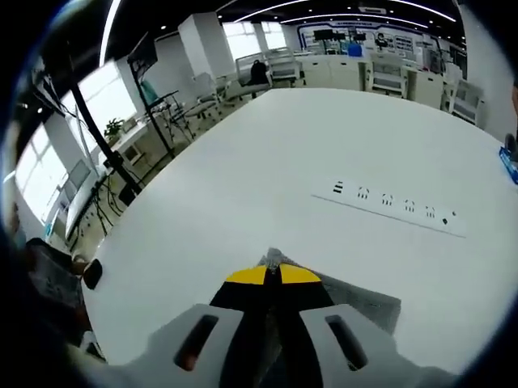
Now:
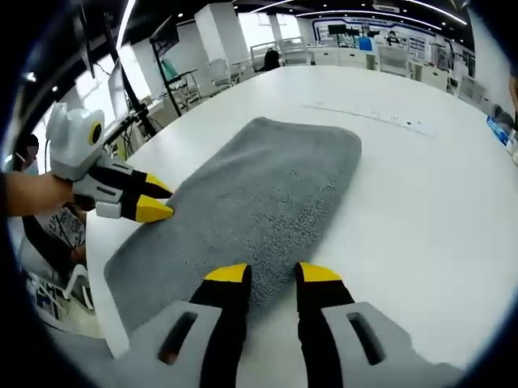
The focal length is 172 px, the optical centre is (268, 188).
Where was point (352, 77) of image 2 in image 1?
[363, 112]
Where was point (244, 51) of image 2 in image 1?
[229, 63]
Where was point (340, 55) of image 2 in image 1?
[330, 64]
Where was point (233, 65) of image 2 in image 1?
[219, 78]
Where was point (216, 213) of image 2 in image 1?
out of view
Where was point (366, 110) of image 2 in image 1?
[398, 202]
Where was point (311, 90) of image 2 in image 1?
[320, 148]
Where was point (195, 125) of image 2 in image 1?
[173, 208]
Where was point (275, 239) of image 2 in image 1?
out of view
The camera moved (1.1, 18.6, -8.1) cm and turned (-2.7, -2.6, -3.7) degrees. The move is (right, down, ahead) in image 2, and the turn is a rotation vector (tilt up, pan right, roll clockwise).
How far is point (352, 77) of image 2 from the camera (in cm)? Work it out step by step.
In image 1: (363, 112)
Lens distortion: too large to triangulate
Depth by eye ≈ 48.3 cm
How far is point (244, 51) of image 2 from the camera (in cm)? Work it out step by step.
In image 1: (229, 63)
Lens distortion: too large to triangulate
Depth by eye ≈ 321.1 cm
